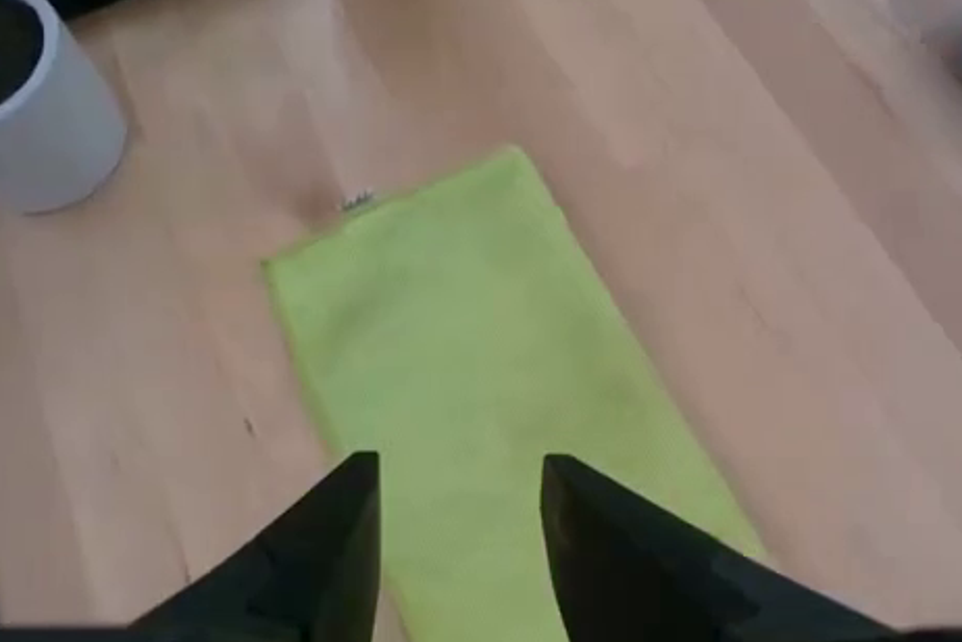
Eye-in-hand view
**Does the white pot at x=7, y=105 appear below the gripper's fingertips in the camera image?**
No.

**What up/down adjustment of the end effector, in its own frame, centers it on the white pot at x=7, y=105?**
5.9 cm up.

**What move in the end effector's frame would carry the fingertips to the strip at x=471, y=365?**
2.0 cm right, 6.3 cm down, 22.0 cm forward.

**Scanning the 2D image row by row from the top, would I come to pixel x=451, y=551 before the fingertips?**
No.

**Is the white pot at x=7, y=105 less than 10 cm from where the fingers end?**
No.

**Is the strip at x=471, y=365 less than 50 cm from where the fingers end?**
Yes.

